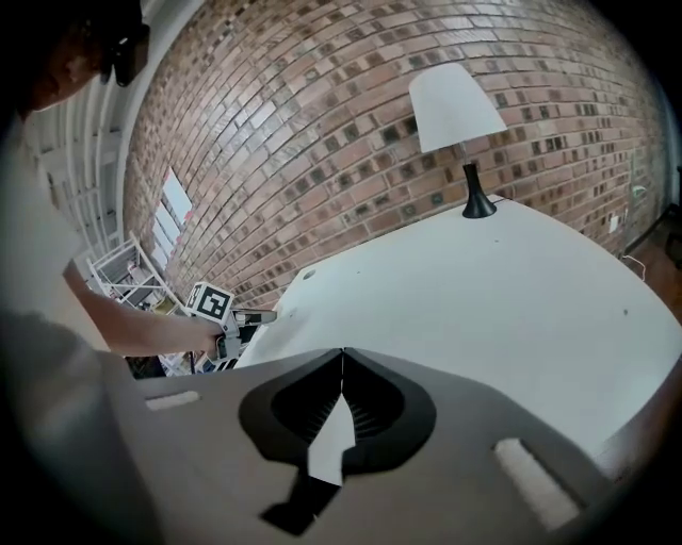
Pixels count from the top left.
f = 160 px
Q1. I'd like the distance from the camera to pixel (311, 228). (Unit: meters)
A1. 0.608

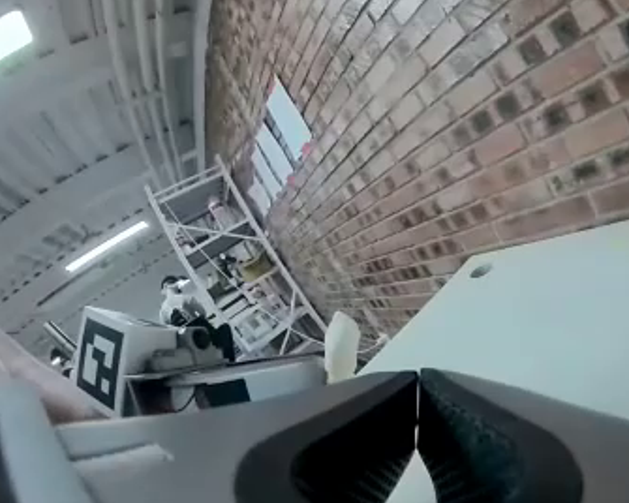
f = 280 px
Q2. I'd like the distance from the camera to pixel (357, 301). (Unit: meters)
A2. 1.527

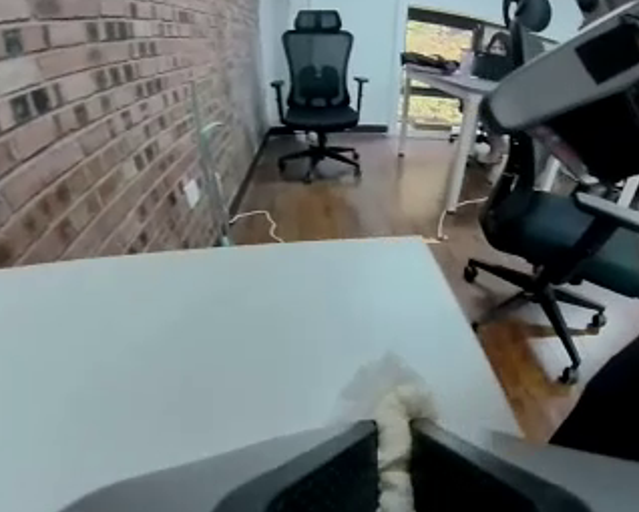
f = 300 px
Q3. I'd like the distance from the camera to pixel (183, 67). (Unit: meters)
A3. 1.106

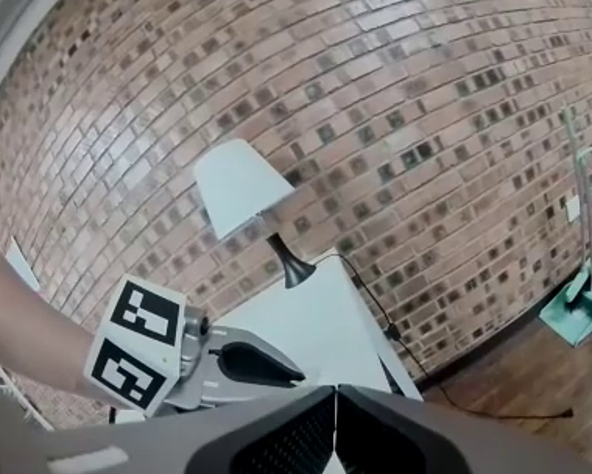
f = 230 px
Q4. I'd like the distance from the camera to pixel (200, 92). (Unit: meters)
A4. 0.648

